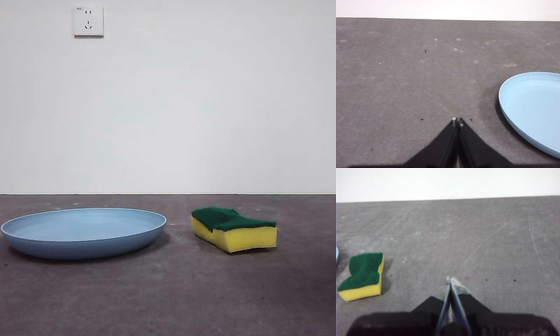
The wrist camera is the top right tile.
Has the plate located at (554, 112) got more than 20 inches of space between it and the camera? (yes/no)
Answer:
no
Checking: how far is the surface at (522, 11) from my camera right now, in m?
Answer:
I'd say 0.771 metres.
